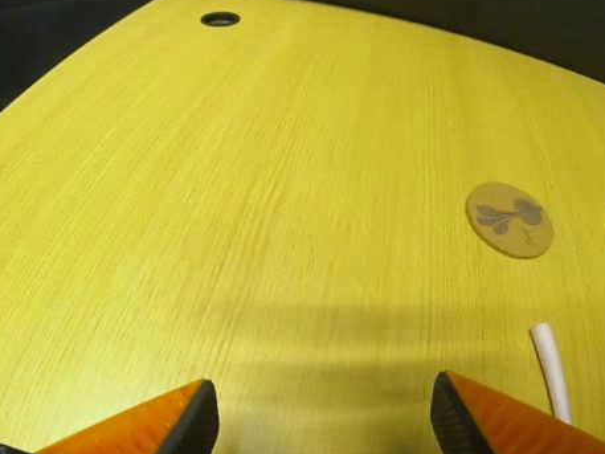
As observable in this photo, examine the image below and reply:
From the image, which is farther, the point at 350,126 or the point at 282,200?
the point at 350,126

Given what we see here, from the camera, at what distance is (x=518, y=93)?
19.00 inches

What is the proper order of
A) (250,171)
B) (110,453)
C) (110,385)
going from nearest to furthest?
(110,453) < (110,385) < (250,171)

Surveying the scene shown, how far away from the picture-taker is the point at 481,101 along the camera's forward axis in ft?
1.49

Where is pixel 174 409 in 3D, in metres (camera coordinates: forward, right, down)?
(0.122, -0.043, 0.067)

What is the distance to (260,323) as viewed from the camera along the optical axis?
248mm

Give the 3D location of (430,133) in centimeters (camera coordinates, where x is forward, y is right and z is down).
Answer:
(39.4, 12.6, -10.5)

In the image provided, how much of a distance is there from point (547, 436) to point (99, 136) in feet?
1.23

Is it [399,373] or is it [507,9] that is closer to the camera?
[399,373]

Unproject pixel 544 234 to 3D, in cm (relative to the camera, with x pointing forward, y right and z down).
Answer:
(32.1, 20.7, 0.9)

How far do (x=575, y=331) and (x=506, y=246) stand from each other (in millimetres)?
96

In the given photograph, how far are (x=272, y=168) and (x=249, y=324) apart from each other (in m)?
0.15

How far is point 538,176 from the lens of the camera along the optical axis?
1.231ft

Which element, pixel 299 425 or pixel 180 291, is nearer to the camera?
pixel 299 425

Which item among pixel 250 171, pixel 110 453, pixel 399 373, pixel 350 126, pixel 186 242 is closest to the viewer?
pixel 110 453

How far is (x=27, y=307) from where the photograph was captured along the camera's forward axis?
228 mm

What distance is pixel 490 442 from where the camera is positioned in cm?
9.7

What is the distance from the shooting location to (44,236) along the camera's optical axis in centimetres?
26.2

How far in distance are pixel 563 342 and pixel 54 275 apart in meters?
0.36

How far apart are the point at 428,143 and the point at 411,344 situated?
0.23 m

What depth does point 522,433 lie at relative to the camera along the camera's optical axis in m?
0.10

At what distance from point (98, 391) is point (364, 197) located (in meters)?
0.24

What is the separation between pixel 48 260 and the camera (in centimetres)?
25.2
